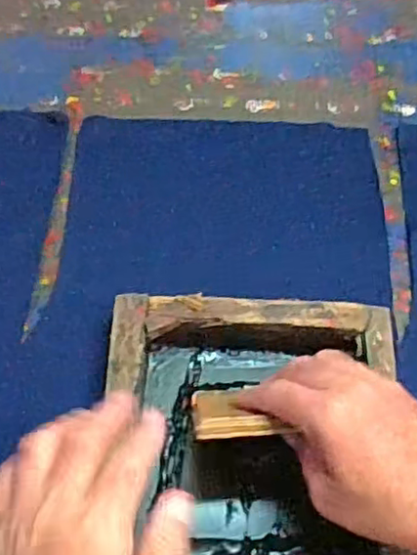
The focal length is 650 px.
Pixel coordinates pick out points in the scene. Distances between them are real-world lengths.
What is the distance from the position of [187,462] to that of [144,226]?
24.7cm

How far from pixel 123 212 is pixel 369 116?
286mm

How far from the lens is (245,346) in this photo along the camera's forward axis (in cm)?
57.1

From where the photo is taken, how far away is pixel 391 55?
0.763 meters

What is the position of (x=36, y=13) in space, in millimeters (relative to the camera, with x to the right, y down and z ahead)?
(-213, -327, 801)

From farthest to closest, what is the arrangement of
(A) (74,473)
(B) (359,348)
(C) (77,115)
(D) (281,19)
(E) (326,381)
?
1. (D) (281,19)
2. (C) (77,115)
3. (B) (359,348)
4. (E) (326,381)
5. (A) (74,473)

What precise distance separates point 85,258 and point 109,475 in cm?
31.4

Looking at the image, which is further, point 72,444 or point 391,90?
point 391,90

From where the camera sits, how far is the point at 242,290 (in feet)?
2.073

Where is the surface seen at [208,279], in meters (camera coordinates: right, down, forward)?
(0.000, 0.003, 0.637)

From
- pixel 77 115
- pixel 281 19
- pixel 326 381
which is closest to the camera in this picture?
pixel 326 381

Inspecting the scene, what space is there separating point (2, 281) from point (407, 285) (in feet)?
1.239

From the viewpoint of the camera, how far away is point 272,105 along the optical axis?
2.366 feet

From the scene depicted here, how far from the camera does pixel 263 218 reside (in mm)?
669

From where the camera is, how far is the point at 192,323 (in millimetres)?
538

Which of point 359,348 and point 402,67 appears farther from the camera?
point 402,67

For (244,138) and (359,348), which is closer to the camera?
(359,348)

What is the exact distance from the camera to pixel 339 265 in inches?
24.79

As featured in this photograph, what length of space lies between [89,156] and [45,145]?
50 mm

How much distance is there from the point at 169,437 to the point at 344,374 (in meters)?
0.173

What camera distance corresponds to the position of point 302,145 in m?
0.705

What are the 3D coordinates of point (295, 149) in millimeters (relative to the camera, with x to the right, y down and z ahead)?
(93, -138, 703)

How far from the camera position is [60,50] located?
0.763m
